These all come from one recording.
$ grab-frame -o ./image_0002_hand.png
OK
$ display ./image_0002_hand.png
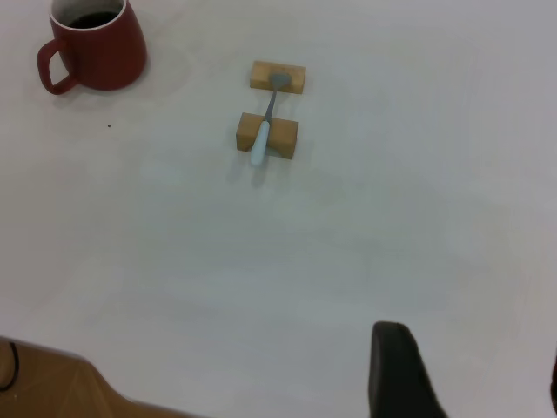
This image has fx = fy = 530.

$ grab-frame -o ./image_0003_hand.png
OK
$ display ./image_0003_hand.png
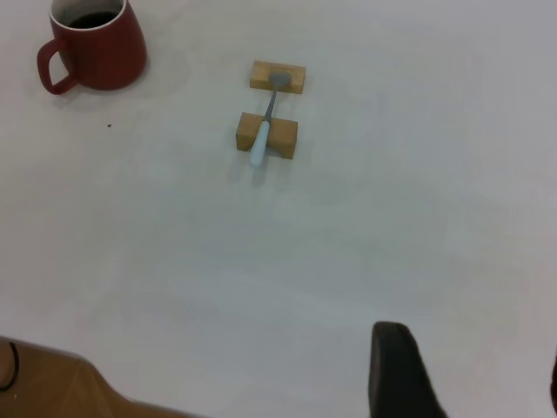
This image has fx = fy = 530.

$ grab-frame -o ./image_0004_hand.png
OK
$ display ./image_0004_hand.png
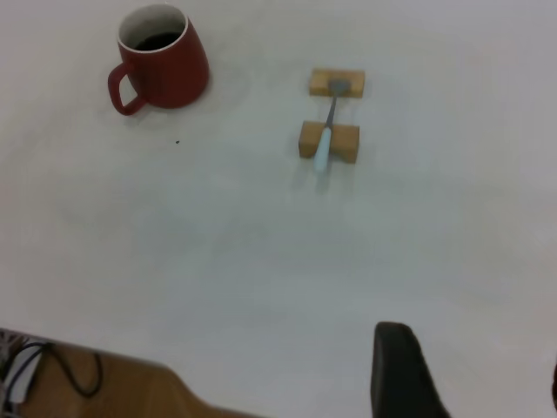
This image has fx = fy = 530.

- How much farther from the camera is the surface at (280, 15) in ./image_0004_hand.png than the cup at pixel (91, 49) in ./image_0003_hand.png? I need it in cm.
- 13.3 cm.
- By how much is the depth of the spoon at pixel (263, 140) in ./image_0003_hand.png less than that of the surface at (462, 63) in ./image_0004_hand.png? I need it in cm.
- 8.2 cm.
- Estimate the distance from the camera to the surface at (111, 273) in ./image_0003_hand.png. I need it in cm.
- 49.2 cm.
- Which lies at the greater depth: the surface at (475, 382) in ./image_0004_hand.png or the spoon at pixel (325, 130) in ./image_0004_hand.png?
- The spoon at pixel (325, 130) in ./image_0004_hand.png.
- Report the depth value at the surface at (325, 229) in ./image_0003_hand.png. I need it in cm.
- 52.2 cm.
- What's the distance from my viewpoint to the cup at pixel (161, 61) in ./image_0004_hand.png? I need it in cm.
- 56.2 cm.
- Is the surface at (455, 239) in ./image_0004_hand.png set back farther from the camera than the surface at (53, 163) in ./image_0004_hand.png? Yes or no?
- No.
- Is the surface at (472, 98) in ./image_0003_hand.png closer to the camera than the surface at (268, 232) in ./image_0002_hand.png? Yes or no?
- No.
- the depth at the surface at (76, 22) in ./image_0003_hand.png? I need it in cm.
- 57.3 cm.
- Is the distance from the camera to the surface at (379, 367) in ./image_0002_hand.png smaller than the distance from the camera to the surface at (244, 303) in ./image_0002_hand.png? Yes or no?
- Yes.
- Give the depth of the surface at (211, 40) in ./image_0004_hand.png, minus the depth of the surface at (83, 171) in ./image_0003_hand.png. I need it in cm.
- 12.4 cm.
